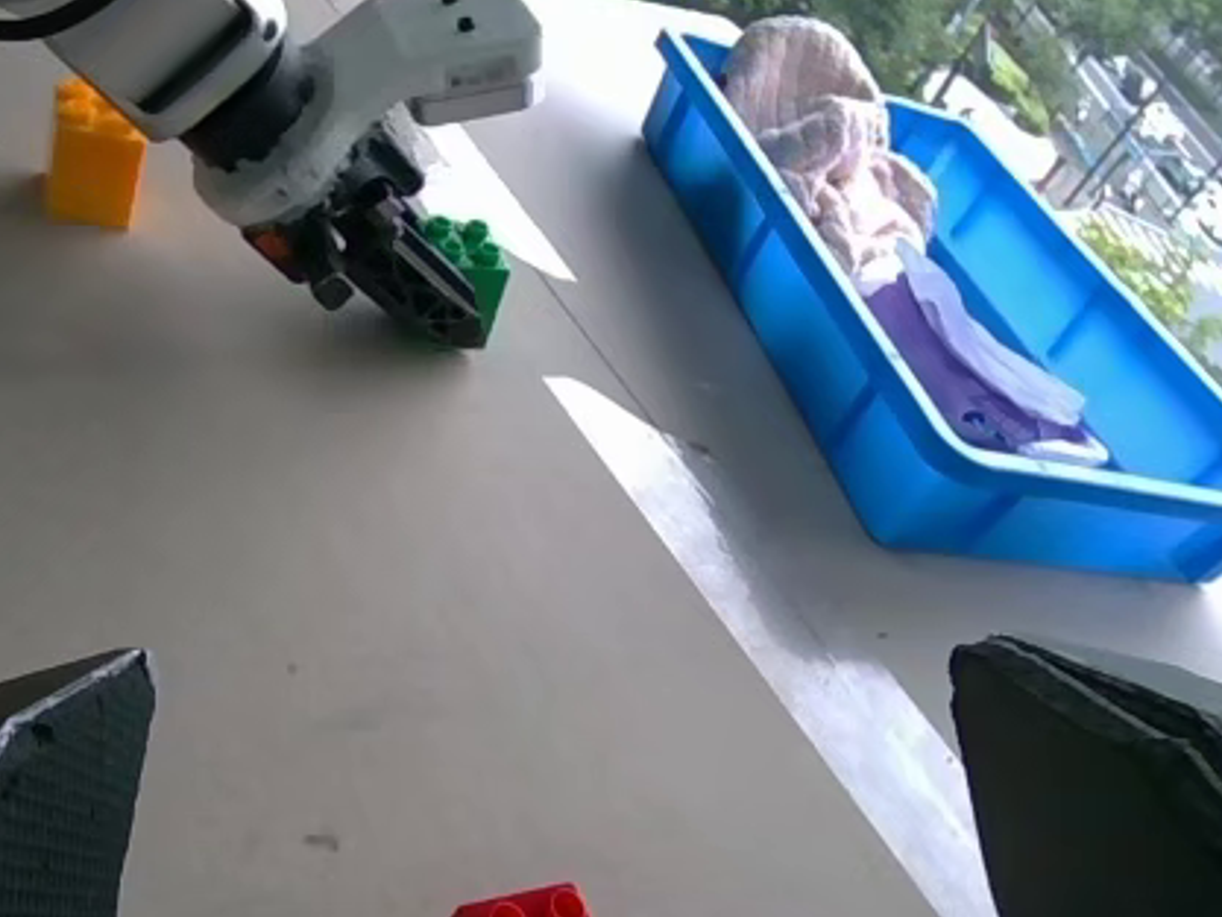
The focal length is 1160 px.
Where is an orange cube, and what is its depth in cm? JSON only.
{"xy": [95, 153], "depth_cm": 38.5}
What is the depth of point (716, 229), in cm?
54.0
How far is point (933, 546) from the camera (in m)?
0.46
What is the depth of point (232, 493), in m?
0.35
